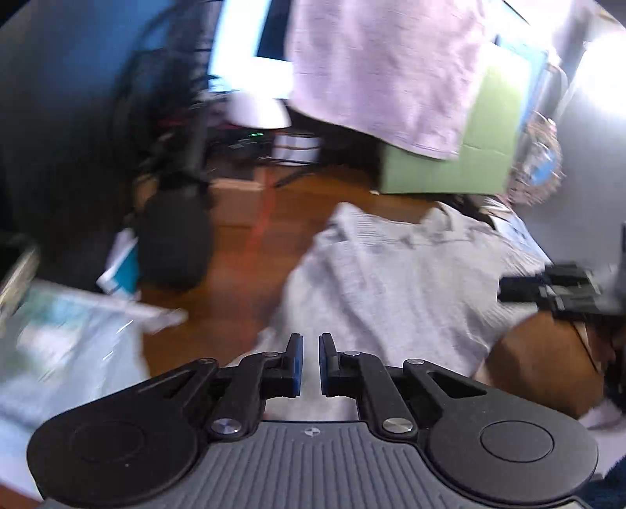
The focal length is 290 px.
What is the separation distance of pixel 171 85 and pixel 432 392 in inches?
13.29

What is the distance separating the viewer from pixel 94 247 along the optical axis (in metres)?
0.172

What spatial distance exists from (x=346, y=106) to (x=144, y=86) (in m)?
0.272

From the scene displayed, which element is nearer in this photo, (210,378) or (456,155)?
(210,378)

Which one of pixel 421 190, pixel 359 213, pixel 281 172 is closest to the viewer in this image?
pixel 359 213

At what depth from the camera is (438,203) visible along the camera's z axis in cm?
46.3

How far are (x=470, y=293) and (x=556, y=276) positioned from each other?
0.110 metres

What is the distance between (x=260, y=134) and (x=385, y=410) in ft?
0.959

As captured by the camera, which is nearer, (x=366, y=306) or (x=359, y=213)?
(x=366, y=306)

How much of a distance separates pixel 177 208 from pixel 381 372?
0.596 feet

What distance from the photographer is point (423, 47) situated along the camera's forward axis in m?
0.302

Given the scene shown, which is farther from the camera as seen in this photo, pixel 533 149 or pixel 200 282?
pixel 533 149

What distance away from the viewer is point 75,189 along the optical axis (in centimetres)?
13.4

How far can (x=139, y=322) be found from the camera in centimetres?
13.9

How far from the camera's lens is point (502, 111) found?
388mm

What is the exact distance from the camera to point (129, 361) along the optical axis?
0.353ft

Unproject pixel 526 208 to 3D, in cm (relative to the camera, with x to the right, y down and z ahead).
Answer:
(53.9, -16.3, 58.0)

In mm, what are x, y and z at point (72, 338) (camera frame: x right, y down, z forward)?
(-106, 29, 93)

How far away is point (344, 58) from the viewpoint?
1.034 feet

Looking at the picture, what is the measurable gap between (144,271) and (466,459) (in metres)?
0.218

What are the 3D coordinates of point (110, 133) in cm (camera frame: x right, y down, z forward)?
(-15.5, -10.7, 16.4)

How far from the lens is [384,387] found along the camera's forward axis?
0.078 meters

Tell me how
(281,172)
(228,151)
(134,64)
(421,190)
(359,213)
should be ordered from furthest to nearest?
(421,190), (281,172), (359,213), (228,151), (134,64)
